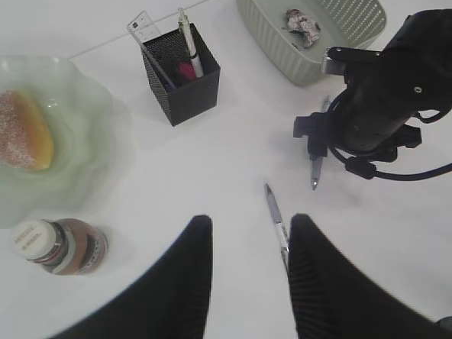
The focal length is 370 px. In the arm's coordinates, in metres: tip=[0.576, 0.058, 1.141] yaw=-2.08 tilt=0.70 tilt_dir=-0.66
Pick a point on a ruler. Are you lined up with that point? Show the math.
Ruler: at (144, 33)
Spot straight below the gripper: (209, 263)
Offset right in the image ≈ -0.089 m
Offset up in the image ≈ 0.252 m
Image right, in the arm's axes = (cos(yaw), sin(yaw)) = (cos(-2.08), sin(-2.08)) = (-0.487, -0.873)
Image up, in the arm's axes = (-sin(yaw), cos(yaw)) = (0.873, -0.487)
Move = offset right × image right + offset up × image up = -0.089 × (-0.487, -0.873) + 0.252 × (0.873, -0.487) = (0.263, -0.045) m
New position = tip + move = (0.576, 0.058) + (0.263, -0.045) = (0.839, 0.013) m
Distance to move = √(0.263² + (-0.045)²) = 0.267 m
Lined up (within 0.02 m)? 0.267 ≥ 0.02, so no
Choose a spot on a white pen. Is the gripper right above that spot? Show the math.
White pen: at (188, 41)
Spot straight below the gripper: (209, 263)
Offset right in the image ≈ -0.039 m
Offset up in the image ≈ 0.258 m
Image right, in the arm's axes = (cos(yaw), sin(yaw)) = (cos(-2.08), sin(-2.08)) = (-0.487, -0.873)
Image up, in the arm's axes = (-sin(yaw), cos(yaw)) = (0.873, -0.487)
Move = offset right × image right + offset up × image up = -0.039 × (-0.487, -0.873) + 0.258 × (0.873, -0.487) = (0.244, -0.092) m
New position = tip + move = (0.576, 0.058) + (0.244, -0.092) = (0.820, -0.034) m
Distance to move = √(0.244² + (-0.092)²) = 0.261 m
Lined up (within 0.02 m)? 0.261 ≥ 0.02, so no
